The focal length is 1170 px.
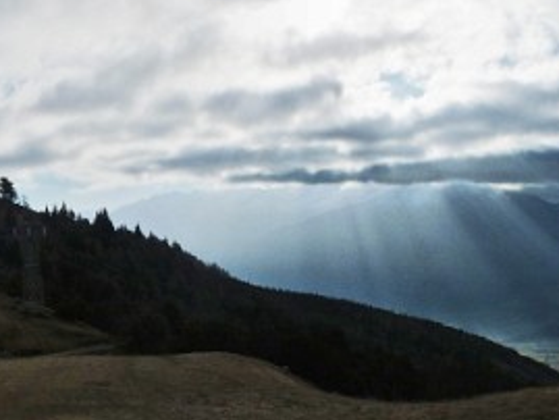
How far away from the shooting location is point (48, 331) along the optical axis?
58711 millimetres

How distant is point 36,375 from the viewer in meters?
34.6

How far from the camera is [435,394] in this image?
56.9 meters

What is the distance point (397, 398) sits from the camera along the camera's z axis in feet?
172

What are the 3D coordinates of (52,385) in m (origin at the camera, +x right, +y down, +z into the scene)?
(-6.49, 4.95, 32.93)

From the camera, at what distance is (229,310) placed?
261 feet

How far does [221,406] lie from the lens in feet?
106

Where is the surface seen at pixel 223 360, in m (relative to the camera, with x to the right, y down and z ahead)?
(-2.02, 5.17, 40.25)

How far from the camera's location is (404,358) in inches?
2519

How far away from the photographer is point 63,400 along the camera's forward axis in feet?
103

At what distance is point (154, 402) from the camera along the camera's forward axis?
1261 inches
